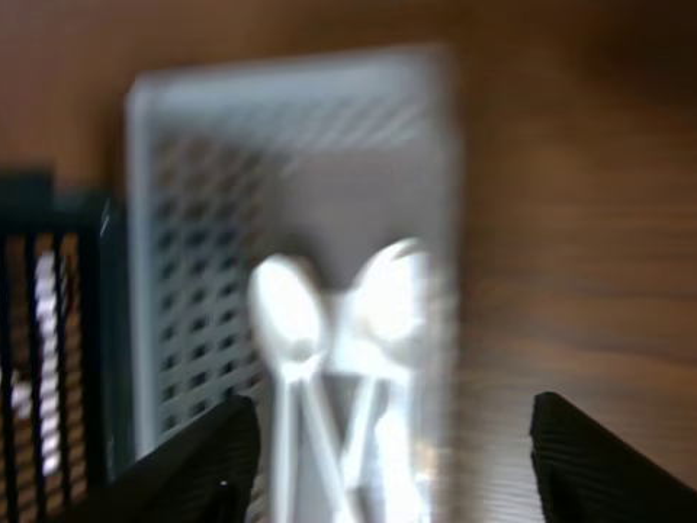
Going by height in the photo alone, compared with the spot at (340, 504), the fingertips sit higher.
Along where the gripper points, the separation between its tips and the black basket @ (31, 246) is 164 mm.
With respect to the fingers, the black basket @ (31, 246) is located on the left.
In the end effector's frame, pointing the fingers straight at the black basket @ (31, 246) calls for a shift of 197 mm to the left and 29 mm down.
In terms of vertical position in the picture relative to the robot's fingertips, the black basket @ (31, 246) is further up.
